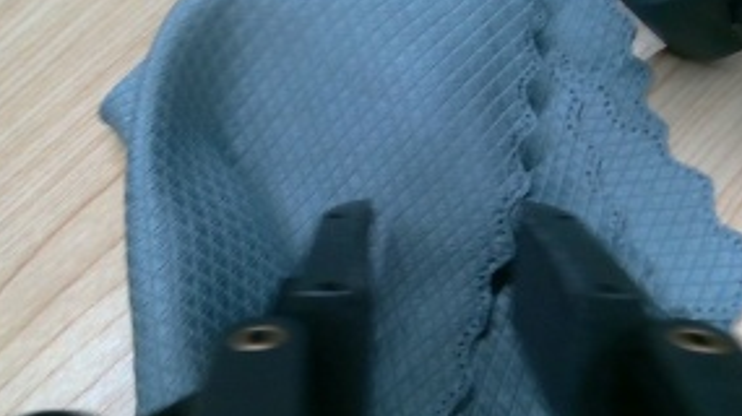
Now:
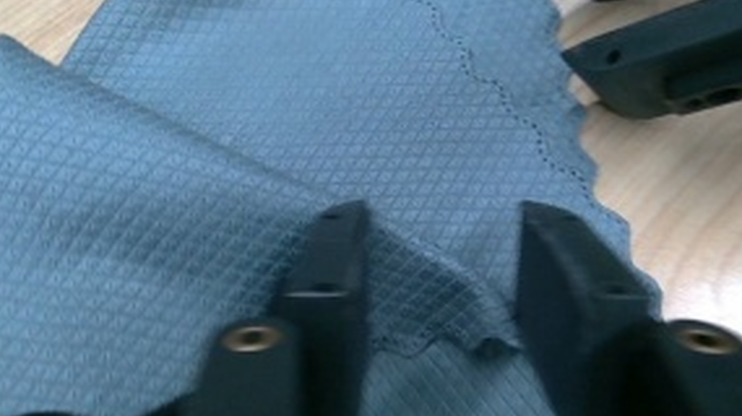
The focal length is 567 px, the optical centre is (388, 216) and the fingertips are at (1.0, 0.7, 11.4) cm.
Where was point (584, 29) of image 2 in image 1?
out of view
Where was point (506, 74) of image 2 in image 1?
[565, 43]
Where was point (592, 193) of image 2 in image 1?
[667, 150]
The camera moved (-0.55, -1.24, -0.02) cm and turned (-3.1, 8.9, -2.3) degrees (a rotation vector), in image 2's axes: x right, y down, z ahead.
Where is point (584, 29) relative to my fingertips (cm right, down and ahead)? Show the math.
Same point in image 1: out of view, so can't triangulate
Depth by eye: about 13.6 cm
Right of the camera = (x - centre x) * depth / focal length = (584 - 388) * 13.6 / 567 = 4.7 cm
Down from the camera = (y - centre y) * depth / focal length = (29 - 216) * 13.6 / 567 = -4.5 cm
Offset = (right, down, depth) - fingertips = (4.7, -4.5, 13.6) - (1.0, 0.7, 11.4) = (3.7, -5.2, 2.2) cm
Between the fingers? no
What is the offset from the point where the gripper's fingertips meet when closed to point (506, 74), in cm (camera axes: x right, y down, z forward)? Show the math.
Same point in image 1: (565, 43)
Lens distortion: small
Corrected for the turn = (565, 43) rotated by (3.1, -8.9, 2.3) degrees = (481, 21)
Disparity in y = 21 - 74 = -53 px
Pixels from centre = 21 - 216 = -195 px
Depth = (focal length * move down - pixels from centre * move ahead) / disparity = (567 * (-1.24) - (-195) * (-0.02)) / (-53) = (-703.08 - 3.9) / (-53) = -706.98 / (-53) = 13.3 cm
Right of the camera = (x - centre x) * depth / focal length = (506 - 388) * 13.3 / 567 = 2.8 cm
Down from the camera = (y - centre y) * depth / focal length = (74 - 216) * 13.3 / 567 = -3.3 cm
Offset = (right, down, depth) - fingertips = (2.8, -3.3, 13.3) - (1.0, 0.7, 11.4) = (1.8, -4.0, 1.9) cm
Between the fingers? no
